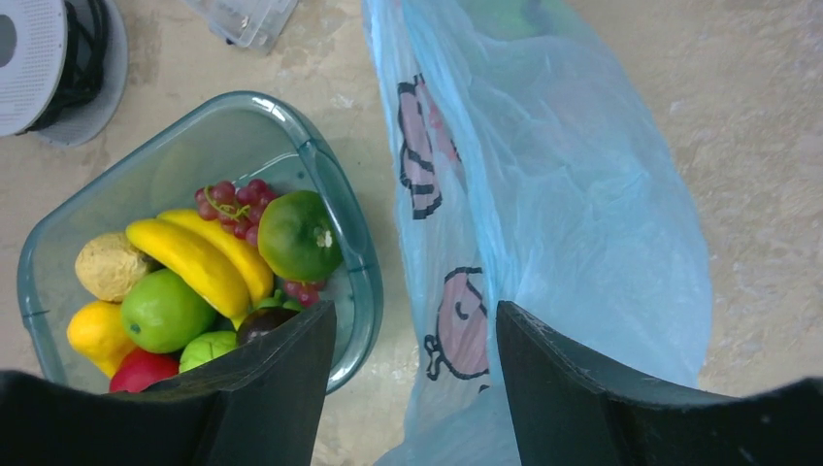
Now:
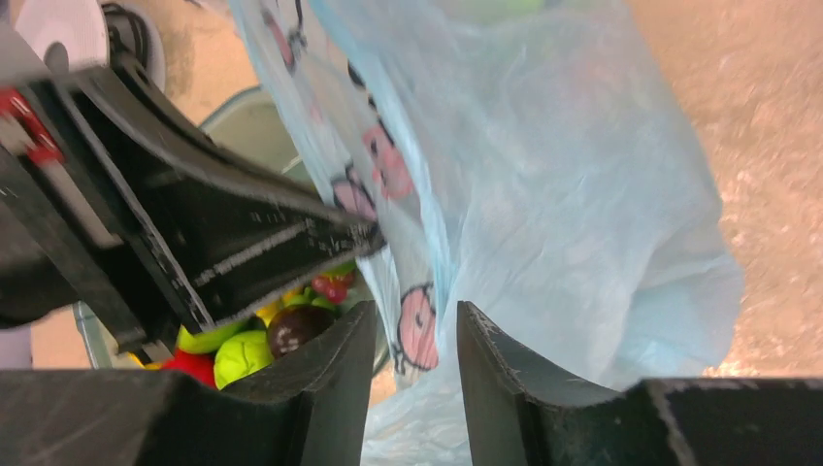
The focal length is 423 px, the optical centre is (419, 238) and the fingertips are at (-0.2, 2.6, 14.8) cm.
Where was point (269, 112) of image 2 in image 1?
[246, 116]
